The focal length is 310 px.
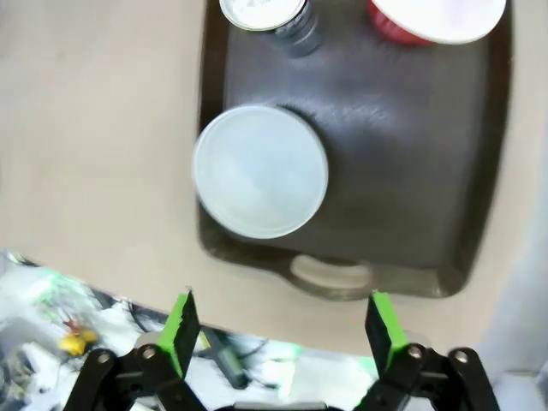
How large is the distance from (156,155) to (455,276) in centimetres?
35.1

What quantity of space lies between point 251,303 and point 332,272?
0.371ft

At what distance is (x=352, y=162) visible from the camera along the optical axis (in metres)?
0.285

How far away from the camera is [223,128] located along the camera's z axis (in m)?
0.258

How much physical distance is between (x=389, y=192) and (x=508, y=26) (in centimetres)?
20.9

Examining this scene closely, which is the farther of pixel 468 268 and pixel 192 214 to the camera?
pixel 192 214

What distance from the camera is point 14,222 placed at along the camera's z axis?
0.448 m

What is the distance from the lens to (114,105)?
1.040 feet

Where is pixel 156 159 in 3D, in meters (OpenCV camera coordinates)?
(-0.138, -0.060, 0.330)

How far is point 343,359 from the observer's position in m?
0.527

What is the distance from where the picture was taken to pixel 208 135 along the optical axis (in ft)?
0.837

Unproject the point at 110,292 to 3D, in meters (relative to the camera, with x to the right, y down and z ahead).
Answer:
(-0.267, 0.127, 0.433)

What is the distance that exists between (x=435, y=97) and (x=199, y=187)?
231mm

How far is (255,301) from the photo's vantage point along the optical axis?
1.213 feet

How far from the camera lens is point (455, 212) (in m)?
0.278

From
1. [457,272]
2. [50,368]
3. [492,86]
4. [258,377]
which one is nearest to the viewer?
[492,86]

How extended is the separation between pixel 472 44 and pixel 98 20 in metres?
0.411

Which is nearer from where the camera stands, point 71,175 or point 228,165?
point 228,165

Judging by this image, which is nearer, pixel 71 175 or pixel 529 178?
pixel 529 178

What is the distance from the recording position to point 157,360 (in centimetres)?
8.7

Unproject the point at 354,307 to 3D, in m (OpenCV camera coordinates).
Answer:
(0.088, 0.111, 0.342)

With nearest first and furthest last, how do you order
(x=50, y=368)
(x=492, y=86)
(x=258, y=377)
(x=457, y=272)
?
(x=492, y=86)
(x=457, y=272)
(x=258, y=377)
(x=50, y=368)

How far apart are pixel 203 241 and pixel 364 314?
203mm
